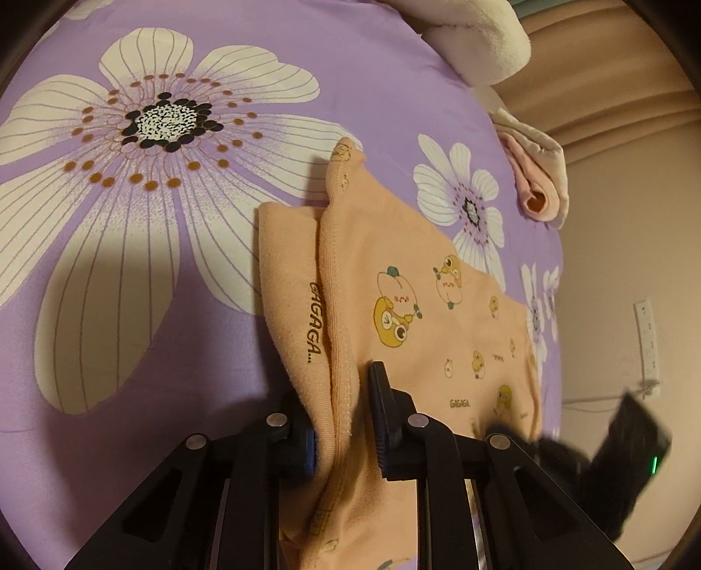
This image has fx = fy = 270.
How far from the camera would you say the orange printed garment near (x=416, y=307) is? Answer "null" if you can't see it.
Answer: 16.6 cm
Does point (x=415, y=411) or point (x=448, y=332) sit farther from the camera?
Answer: Point (x=448, y=332)
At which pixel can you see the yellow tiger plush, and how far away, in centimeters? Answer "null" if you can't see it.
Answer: null
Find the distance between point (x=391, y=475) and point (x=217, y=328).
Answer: 7.8 cm
